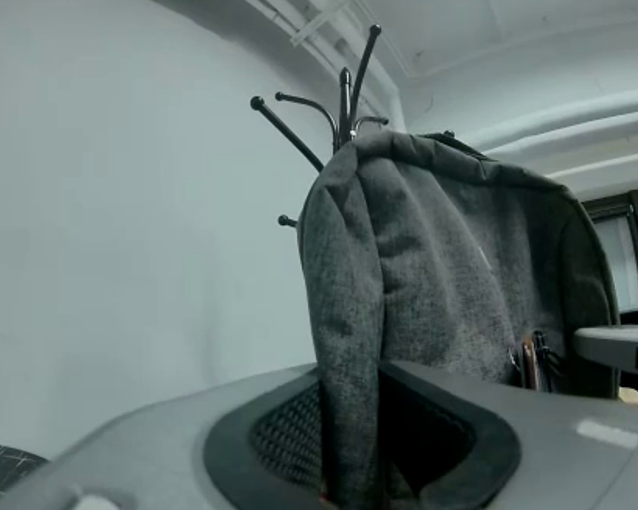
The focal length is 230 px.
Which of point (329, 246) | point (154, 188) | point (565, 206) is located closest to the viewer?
point (329, 246)

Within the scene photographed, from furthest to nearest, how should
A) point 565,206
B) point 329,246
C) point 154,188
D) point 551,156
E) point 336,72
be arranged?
point 336,72 → point 551,156 → point 154,188 → point 565,206 → point 329,246

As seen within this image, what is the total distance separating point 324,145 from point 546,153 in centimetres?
143.3

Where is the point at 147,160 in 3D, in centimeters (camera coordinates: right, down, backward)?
(-65.8, -34.4, -77.1)

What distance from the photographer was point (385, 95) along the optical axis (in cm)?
152.5

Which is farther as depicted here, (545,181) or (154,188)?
(154,188)

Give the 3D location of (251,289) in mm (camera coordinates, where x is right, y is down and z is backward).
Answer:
(-297, 153, -1023)

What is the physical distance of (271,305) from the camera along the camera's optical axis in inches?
42.66

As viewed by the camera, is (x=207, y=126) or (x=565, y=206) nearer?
(x=565, y=206)

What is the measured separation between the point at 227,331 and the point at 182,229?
1.422 feet

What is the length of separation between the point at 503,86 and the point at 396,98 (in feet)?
2.722

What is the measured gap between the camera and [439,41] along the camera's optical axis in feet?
4.572

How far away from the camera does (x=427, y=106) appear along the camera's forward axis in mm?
1558

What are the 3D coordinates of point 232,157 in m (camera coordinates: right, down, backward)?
(-0.415, -0.452, -1.048)

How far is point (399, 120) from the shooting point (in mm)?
1396

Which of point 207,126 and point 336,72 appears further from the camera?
point 336,72

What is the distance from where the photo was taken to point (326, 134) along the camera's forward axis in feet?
5.275

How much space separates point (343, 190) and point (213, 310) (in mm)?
923

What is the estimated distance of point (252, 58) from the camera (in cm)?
117.6

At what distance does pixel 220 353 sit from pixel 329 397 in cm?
94.1

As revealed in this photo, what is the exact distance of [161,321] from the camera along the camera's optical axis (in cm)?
74.4

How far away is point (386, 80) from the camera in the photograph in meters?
1.395

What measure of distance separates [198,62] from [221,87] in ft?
0.586
